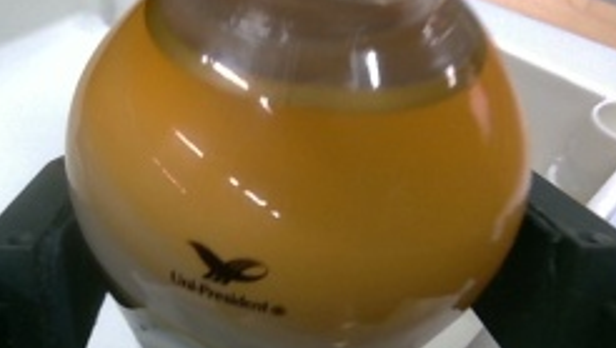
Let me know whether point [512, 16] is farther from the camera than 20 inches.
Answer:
No
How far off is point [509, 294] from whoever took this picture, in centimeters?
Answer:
8.6 centimeters
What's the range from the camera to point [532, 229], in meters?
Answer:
0.081 meters
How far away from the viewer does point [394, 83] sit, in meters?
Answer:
0.062 meters
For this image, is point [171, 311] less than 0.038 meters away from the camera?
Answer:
No
